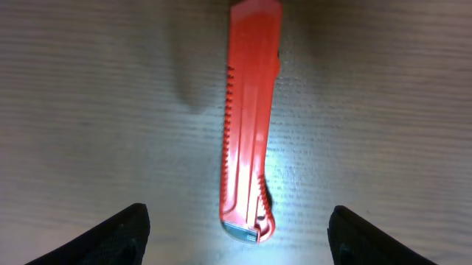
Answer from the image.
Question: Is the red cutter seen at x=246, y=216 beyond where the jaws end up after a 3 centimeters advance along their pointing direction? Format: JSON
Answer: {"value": true}

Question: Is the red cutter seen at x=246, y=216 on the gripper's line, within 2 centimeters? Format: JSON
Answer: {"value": false}

